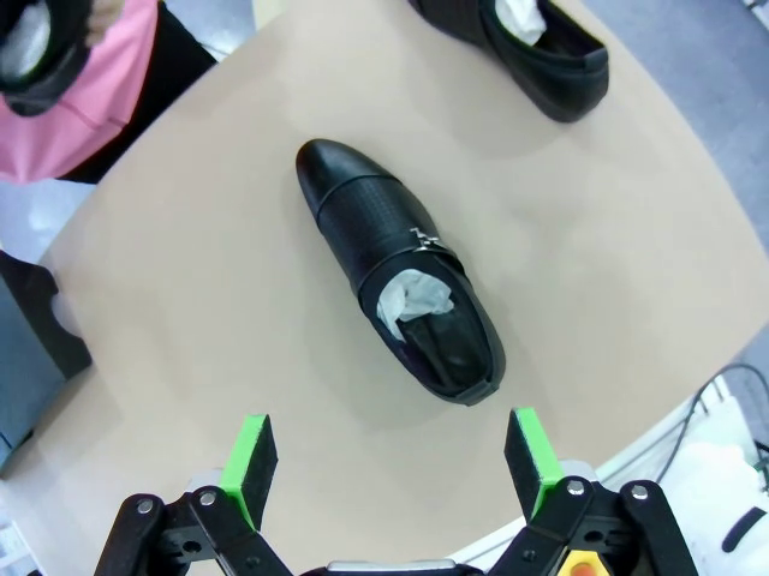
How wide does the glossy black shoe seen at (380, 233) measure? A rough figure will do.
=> 3 inches
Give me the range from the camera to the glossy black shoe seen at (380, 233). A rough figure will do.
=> 13 inches
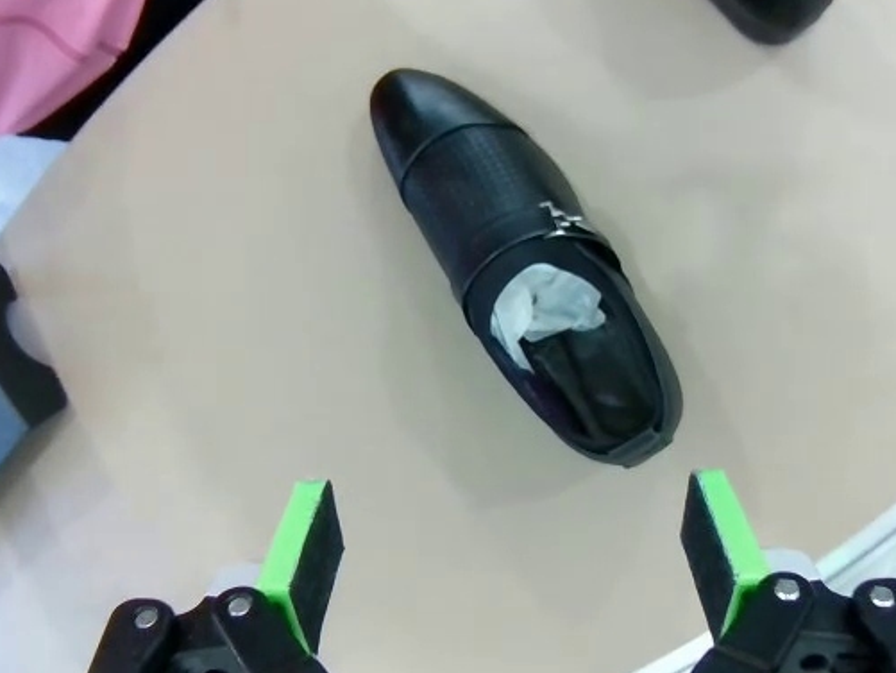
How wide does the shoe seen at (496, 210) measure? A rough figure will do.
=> 3 inches
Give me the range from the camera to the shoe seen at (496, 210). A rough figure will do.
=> 13 inches
